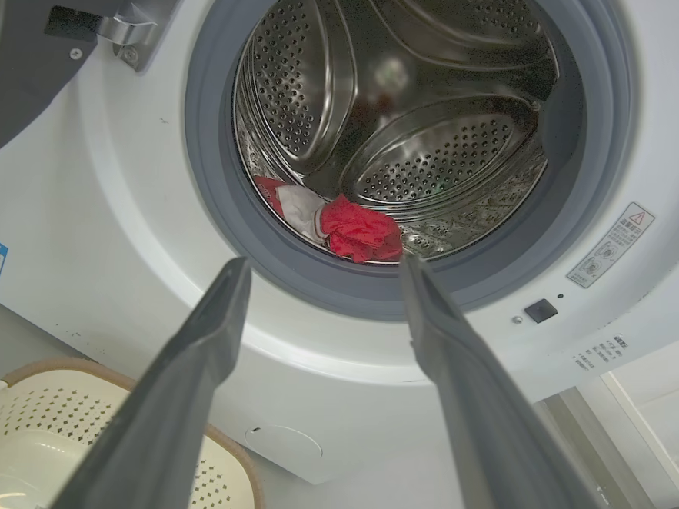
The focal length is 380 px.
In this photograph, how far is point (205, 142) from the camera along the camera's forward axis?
312 millimetres

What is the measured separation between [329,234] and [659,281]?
0.312 metres

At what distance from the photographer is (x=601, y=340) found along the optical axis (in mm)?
350

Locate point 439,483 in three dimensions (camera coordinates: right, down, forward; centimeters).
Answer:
(21.7, 50.1, 83.8)

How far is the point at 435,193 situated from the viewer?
72.9 centimetres

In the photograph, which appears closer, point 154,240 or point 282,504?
point 154,240

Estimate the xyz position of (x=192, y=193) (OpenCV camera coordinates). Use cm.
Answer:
(-13.5, -5.6, 34.5)

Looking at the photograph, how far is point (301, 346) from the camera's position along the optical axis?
0.436 m

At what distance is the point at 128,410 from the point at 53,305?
18.79 inches

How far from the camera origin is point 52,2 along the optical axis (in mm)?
190

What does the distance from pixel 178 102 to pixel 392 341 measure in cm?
30.9

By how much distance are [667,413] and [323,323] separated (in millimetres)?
2155

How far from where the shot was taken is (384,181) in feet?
2.362

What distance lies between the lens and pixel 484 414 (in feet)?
0.213

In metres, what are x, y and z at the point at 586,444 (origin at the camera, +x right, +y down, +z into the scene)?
(1.063, 0.822, 1.640)

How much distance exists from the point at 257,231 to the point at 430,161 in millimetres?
427

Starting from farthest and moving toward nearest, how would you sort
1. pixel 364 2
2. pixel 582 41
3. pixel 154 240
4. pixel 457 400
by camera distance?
pixel 364 2 → pixel 154 240 → pixel 582 41 → pixel 457 400

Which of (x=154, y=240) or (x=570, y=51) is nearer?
(x=570, y=51)

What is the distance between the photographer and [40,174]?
330 millimetres

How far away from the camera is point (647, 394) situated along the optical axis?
177.8 cm

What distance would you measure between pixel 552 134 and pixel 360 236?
0.211 m

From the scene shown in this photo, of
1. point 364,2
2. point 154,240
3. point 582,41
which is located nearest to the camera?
point 582,41

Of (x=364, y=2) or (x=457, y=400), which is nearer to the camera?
(x=457, y=400)
